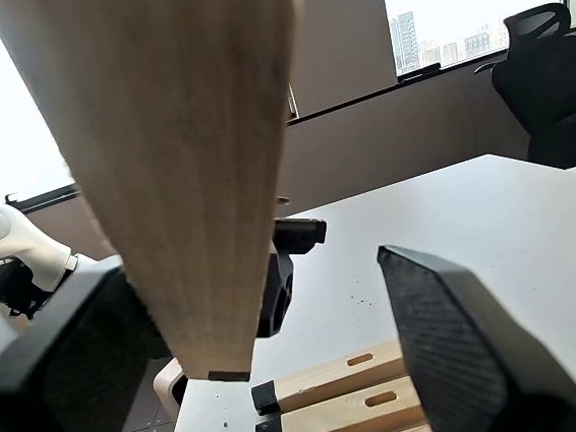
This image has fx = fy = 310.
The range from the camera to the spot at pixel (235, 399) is 0.354 metres.
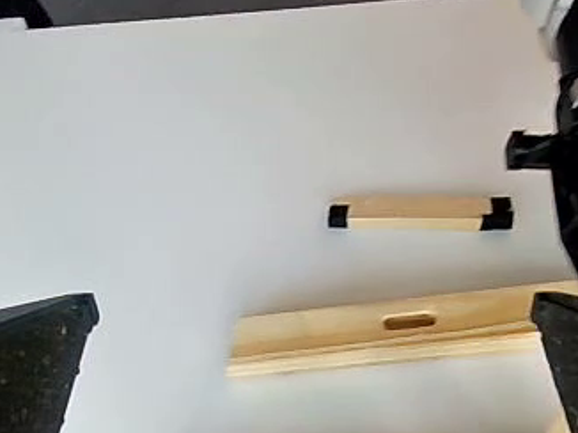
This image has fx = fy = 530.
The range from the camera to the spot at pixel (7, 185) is 0.481 metres.
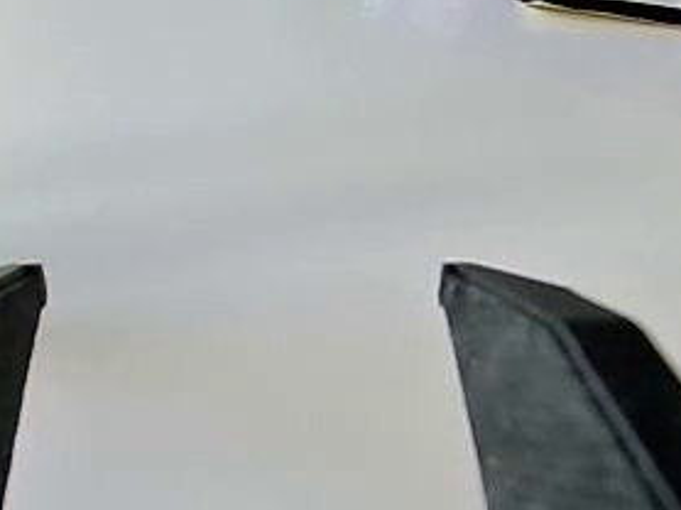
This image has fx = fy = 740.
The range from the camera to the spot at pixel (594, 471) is 0.066 metres.
